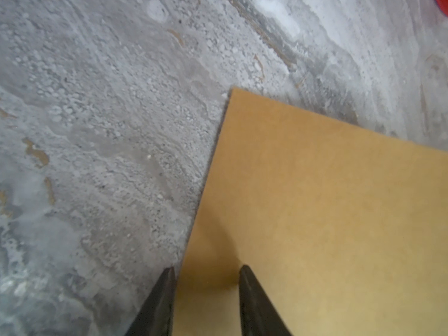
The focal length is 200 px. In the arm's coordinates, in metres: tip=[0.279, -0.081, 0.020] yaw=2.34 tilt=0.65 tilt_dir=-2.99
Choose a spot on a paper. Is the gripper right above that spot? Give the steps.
Paper: at (358, 217)
Where the gripper would land: (203, 270)
Gap right in the picture ≈ 0.088 m
Gap up in the picture ≈ 0.021 m
Picture right, in the arm's axes = (cos(yaw), sin(yaw)) = (cos(2.34), sin(2.34)) = (-0.696, 0.718)
Picture up, in the arm's axes = (-sin(yaw), cos(yaw)) = (-0.718, -0.696)
Move = gap right × picture right + gap up × picture up = 0.088 × (-0.696, 0.718) + 0.021 × (-0.718, -0.696) = (-0.076, 0.049) m
Target = tip + move = (0.279, -0.081) + (-0.076, 0.049) = (0.203, -0.032) m
Distance to move = √((-0.076)² + 0.049²) = 0.090 m
Lined up (within 0.02 m)? 0.090 ≥ 0.02, so no
